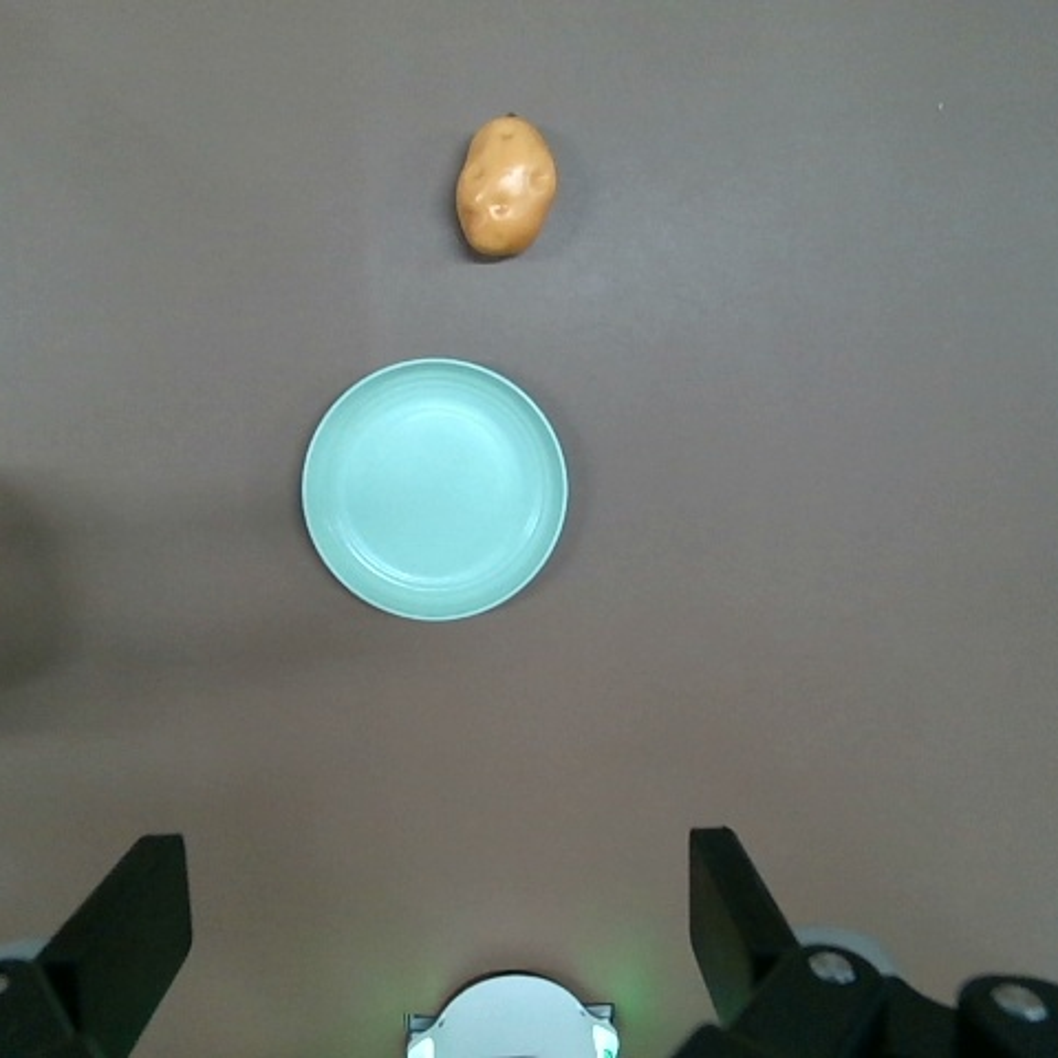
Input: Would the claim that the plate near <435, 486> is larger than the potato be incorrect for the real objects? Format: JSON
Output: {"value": "no"}
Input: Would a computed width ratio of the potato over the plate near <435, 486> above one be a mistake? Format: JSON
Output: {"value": "yes"}
